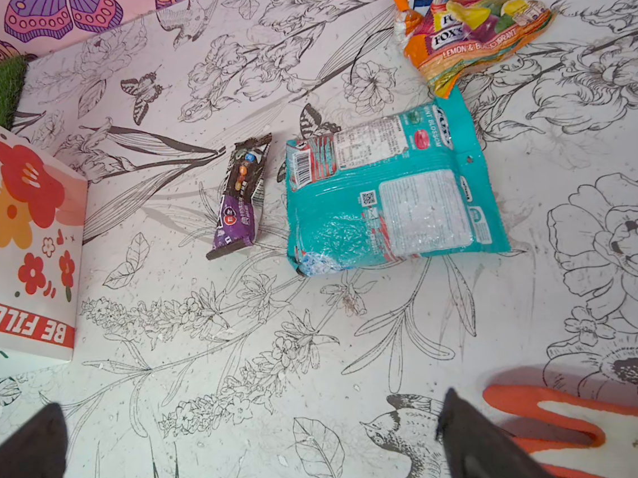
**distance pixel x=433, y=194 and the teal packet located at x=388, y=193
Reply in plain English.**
A straight line from pixel x=433, y=194 to the teal packet located at x=388, y=193 would be 3.3 cm long.

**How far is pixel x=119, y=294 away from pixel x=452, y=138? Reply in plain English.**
The 3D distance between pixel x=119, y=294 and pixel x=452, y=138 comes to 35.0 cm.

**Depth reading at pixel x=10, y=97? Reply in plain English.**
Along the camera's viewing axis, pixel x=10, y=97 is 53.5 cm out.

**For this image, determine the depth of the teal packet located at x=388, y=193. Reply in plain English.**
From the lens, the teal packet located at x=388, y=193 is about 32.1 cm away.

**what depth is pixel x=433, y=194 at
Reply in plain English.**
Pixel x=433, y=194 appears at a camera distance of 31.5 cm.

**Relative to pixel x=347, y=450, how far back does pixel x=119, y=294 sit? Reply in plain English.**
The depth offset of pixel x=119, y=294 relative to pixel x=347, y=450 is 8.2 cm.

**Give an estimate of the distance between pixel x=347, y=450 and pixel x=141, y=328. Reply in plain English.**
A string stretched from pixel x=347, y=450 to pixel x=141, y=328 would measure 21.3 cm.

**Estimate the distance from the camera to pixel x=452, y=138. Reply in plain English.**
The depth at pixel x=452, y=138 is 33.6 cm.

